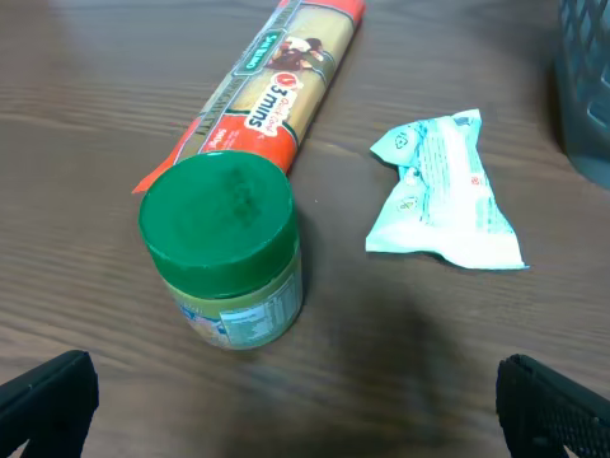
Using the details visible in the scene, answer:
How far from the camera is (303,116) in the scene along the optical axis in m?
0.304

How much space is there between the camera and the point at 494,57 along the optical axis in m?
0.386

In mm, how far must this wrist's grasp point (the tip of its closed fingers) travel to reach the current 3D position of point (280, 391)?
119

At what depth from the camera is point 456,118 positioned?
0.266m

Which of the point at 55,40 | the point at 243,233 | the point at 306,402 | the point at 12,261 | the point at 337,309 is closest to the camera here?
the point at 243,233

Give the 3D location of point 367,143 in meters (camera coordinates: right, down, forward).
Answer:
(0.048, -0.065, 0.317)

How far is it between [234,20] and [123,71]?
0.138 m

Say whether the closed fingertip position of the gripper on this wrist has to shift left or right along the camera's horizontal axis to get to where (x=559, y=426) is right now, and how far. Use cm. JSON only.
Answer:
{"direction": "right", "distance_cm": 4.9}

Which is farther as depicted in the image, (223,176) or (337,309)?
(337,309)

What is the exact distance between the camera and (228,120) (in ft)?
0.934

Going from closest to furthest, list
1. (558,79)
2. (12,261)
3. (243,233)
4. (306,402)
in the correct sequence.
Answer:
(243,233), (306,402), (12,261), (558,79)

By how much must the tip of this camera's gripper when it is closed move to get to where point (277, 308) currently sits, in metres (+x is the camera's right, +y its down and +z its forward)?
(-0.010, 0.004, 0.100)

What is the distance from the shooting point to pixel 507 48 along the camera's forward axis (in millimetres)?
394

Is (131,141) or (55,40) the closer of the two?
(131,141)

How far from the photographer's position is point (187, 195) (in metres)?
0.175

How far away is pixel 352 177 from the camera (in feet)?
0.968

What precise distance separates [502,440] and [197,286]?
0.152m

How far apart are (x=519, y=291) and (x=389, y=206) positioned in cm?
8.6

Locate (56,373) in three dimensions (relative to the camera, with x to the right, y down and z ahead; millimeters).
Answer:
(-50, 29, 80)

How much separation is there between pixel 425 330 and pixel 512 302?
53mm

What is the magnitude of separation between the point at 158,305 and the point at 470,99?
292 millimetres

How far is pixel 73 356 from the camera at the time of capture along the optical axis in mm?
88

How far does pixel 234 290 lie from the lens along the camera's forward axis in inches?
6.56

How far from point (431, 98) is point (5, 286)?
34.1 centimetres

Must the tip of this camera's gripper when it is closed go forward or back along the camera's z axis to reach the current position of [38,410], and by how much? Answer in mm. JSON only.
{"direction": "back", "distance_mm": 20}

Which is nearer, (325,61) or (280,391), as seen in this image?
(280,391)

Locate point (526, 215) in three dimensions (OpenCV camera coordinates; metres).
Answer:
(0.142, -0.009, 0.267)
